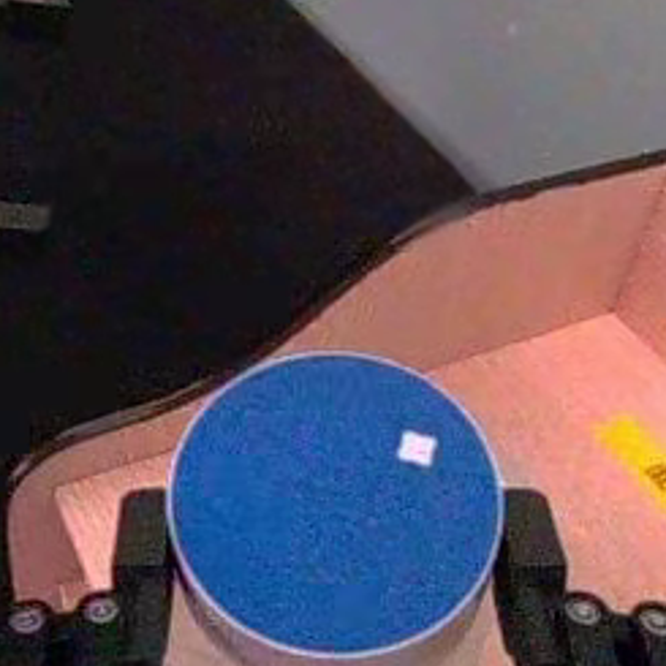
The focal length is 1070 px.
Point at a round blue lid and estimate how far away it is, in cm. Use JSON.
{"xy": [335, 490], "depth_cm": 15.0}
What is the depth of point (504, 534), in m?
0.15
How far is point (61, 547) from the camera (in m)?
0.26
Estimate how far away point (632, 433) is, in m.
0.28
